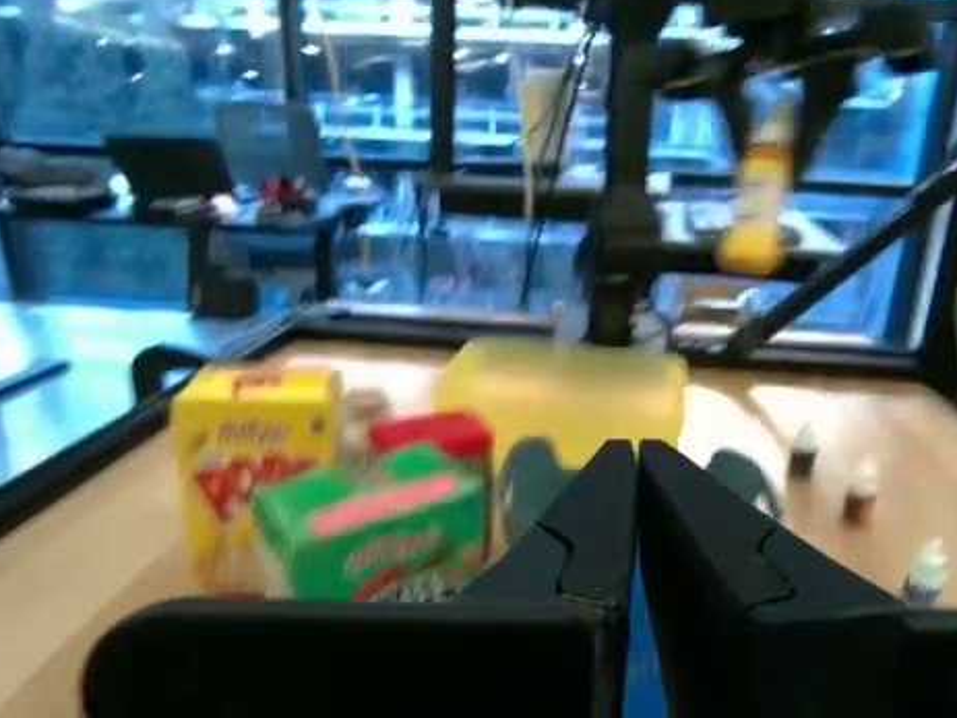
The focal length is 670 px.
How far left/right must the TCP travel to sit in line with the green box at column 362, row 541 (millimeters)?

Around 80 millimeters to the left.

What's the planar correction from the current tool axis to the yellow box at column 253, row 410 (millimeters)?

Shift 160 millimeters to the left and 78 millimeters down.

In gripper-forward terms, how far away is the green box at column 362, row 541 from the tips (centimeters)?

The green box at column 362, row 541: 9.4 centimeters.

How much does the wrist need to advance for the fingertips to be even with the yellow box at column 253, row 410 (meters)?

The yellow box at column 253, row 410 is 0.190 meters ahead.

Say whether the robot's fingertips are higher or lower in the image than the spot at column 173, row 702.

The robot's fingertips are higher in the image.

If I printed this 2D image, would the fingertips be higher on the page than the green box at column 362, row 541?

Yes.

